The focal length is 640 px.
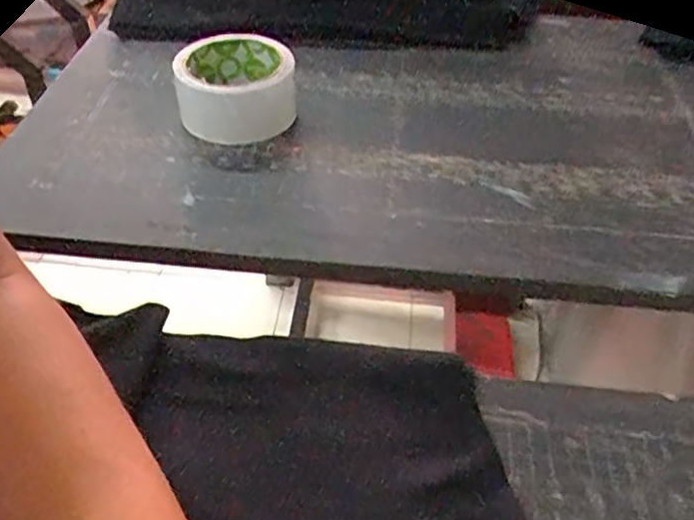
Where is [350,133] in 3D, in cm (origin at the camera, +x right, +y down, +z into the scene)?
(0.3, -11.0, 55.5)

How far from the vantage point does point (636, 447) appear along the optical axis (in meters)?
0.327

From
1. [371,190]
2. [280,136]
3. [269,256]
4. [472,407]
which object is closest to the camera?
[472,407]

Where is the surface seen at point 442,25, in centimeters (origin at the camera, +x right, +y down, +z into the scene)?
(9.6, -23.6, 64.2)

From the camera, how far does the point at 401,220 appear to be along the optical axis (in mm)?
461

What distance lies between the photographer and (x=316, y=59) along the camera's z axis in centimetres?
63.9

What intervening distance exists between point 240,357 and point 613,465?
204 millimetres

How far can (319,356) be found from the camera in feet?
1.193

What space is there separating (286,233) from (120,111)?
223mm

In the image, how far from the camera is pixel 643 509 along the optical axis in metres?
0.305

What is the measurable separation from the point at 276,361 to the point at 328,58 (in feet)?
1.204

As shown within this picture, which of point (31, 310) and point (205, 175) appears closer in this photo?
point (31, 310)

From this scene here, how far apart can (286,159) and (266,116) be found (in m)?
0.060

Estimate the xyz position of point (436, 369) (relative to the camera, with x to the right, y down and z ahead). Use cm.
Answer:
(5.0, 6.1, 35.4)

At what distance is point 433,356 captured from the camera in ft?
1.187

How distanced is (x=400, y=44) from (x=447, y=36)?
0.061 metres

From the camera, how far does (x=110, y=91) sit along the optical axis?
58.0cm

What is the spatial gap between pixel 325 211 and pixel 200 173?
0.104 m

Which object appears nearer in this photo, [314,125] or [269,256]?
[269,256]

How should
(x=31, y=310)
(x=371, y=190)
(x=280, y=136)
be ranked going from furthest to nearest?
(x=280, y=136), (x=371, y=190), (x=31, y=310)

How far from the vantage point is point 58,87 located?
57.3 cm

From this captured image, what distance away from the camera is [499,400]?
351mm
